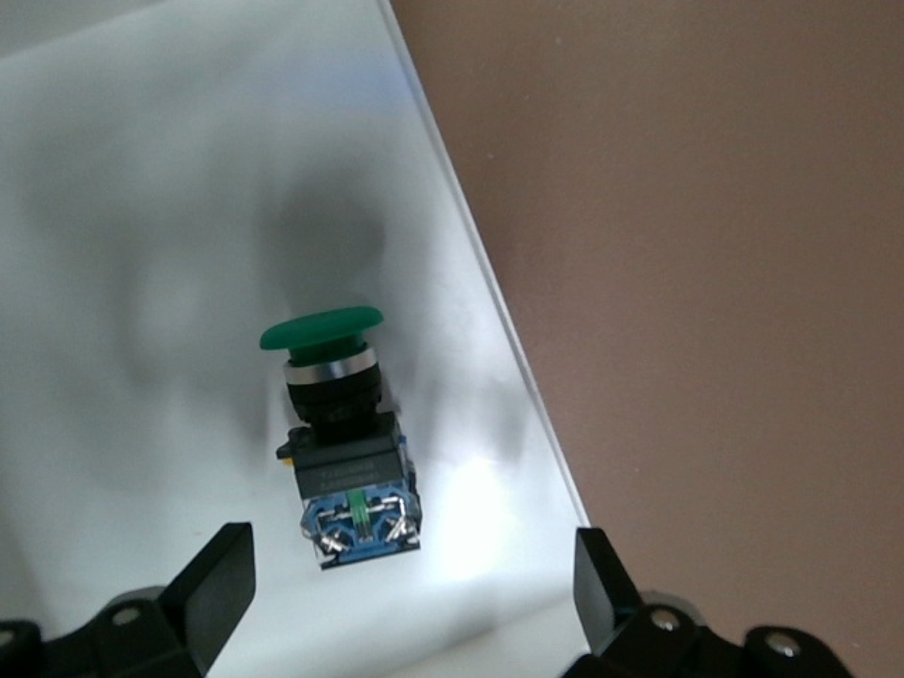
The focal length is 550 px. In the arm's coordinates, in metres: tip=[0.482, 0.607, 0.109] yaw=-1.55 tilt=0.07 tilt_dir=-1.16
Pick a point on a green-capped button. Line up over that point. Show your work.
Green-capped button: at (335, 432)
Where the gripper would land: (418, 469)
Error right in the picture ~ -0.031 m
Error up in the picture ~ 0.022 m
Picture right, in the arm's axes = (cos(yaw), sin(yaw)) = (cos(-1.55), sin(-1.55)) = (0.021, -1.000)
Picture up, in the arm's axes = (-sin(yaw), cos(yaw)) = (1.000, 0.021)
Move = error right * picture right + error up * picture up = -0.031 * (0.021, -1.000) + 0.022 * (1.000, 0.021) = (0.021, 0.031) m
New position = tip + move = (0.482, 0.607) + (0.021, 0.031) = (0.503, 0.638) m
Length of the move = sqrt(0.021**2 + 0.031**2) = 0.037 m
Already lined up (within 0.02 m)? 0.037 >= 0.02, so no
